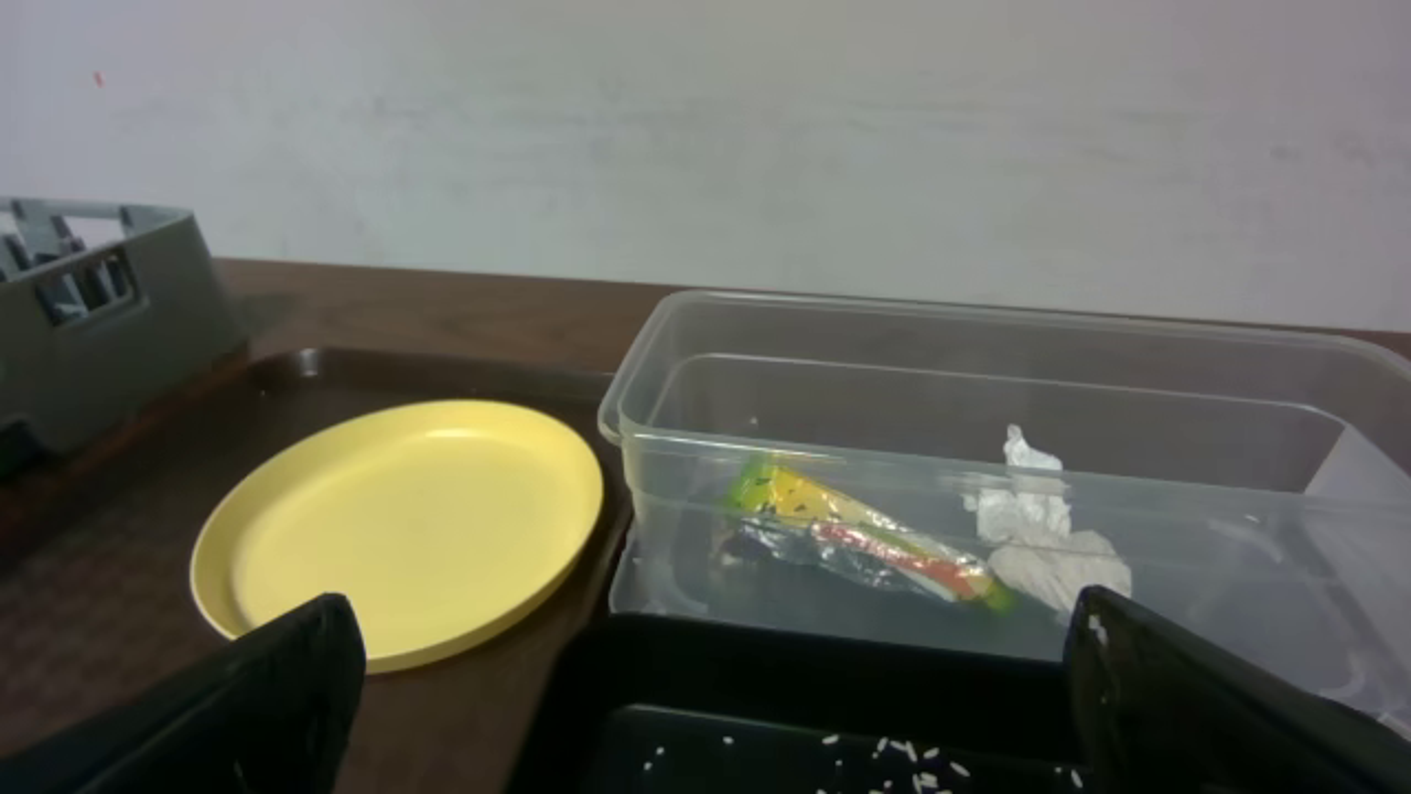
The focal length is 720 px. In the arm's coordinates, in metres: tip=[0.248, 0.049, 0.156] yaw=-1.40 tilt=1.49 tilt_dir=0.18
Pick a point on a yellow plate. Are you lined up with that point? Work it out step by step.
Yellow plate: pixel (424, 510)
Where the gripper would land if it went straight down: below the image
Gap right in the image ≈ -0.147 m
Gap up in the image ≈ 0.222 m
Image right, in the arm's axes = (cos(yaw), sin(yaw)) = (cos(-1.40), sin(-1.40)) = (0.170, -0.985)
Image up, in the arm's axes = (-sin(yaw), cos(yaw)) = (0.985, 0.170)
Move = gap right × image right + gap up × image up = -0.147 × (0.170, -0.985) + 0.222 × (0.985, 0.170) = (0.194, 0.183) m
Target = tip + move = (0.248, 0.049) + (0.194, 0.183) = (0.442, 0.232) m
Distance to move = √(0.194² + 0.183²) = 0.267 m
Lined up (within 0.02 m)? 0.267 ≥ 0.02, so no
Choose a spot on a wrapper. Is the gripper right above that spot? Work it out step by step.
Wrapper: pixel (816, 528)
Where the gripper would land if it went straight down: below the image
Gap right in the image ≈ 0.041 m
Gap up in the image ≈ 0.155 m
Image right, in the arm's axes = (cos(yaw), sin(yaw)) = (cos(-1.40), sin(-1.40)) = (0.170, -0.985)
Image up, in the arm's axes = (-sin(yaw), cos(yaw)) = (0.985, 0.170)
Move = gap right × image right + gap up × image up = 0.041 × (0.170, -0.985) + 0.155 × (0.985, 0.170) = (0.160, -0.014) m
Target = tip + move = (0.248, 0.049) + (0.160, -0.014) = (0.408, 0.035) m
Distance to move = √(0.160² + (-0.014)²) = 0.161 m
Lined up (within 0.02 m)? 0.161 ≥ 0.02, so no
